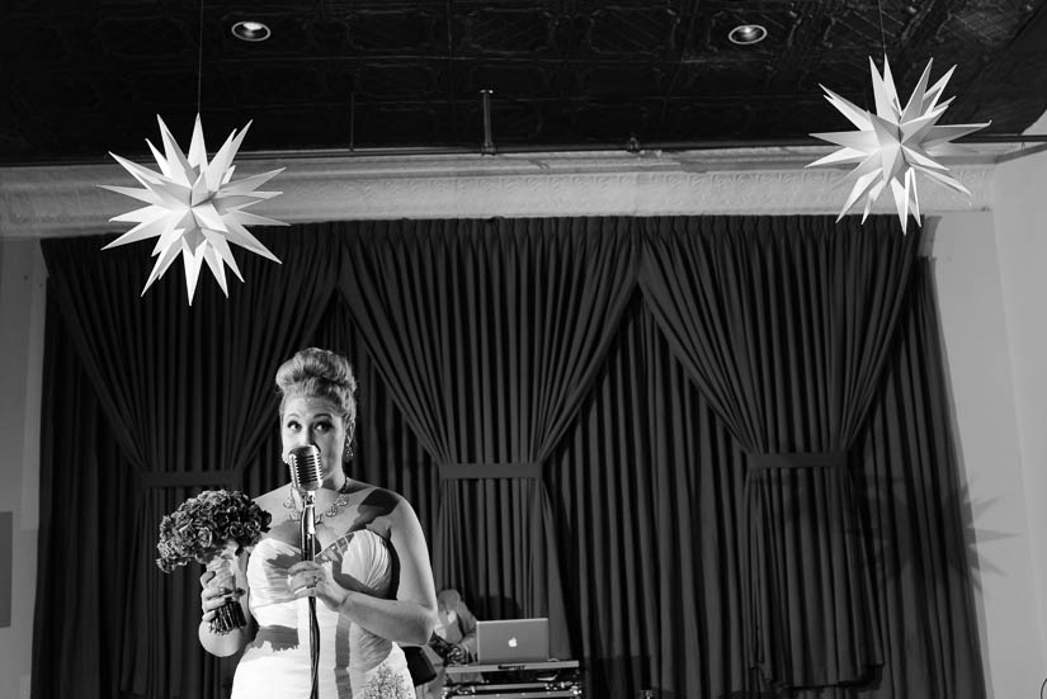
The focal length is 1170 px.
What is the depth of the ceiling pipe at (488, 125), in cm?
677.0
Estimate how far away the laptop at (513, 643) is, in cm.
617.6
